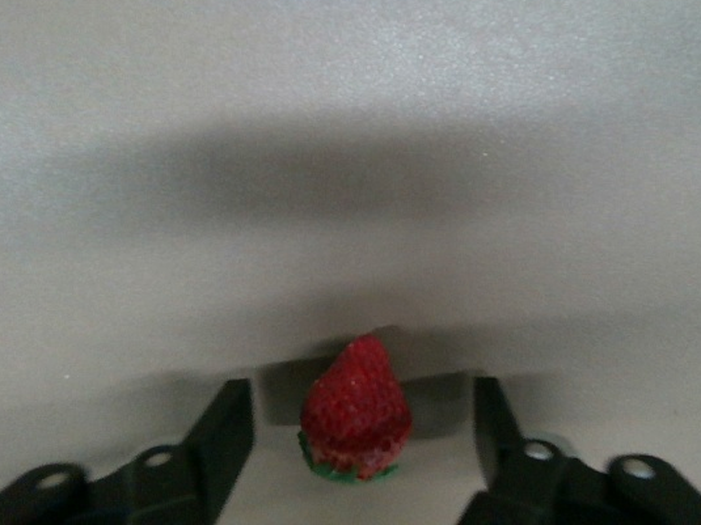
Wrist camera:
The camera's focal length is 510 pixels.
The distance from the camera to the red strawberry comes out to 0.131 metres.
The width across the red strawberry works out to 0.029 metres.
